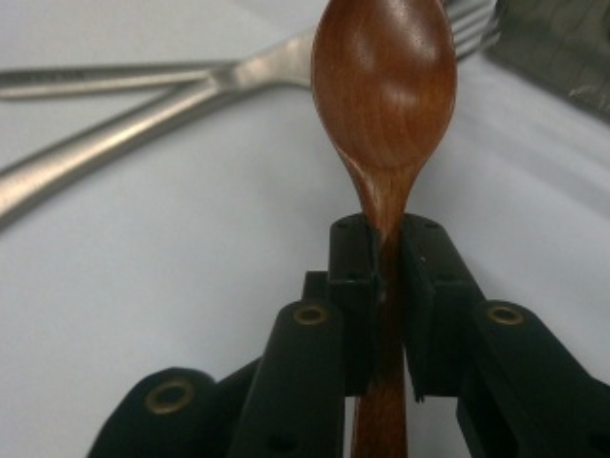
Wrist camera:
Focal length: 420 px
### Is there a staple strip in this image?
Nope.

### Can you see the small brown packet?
Nope.

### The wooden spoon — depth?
About 3.8 inches from the camera.

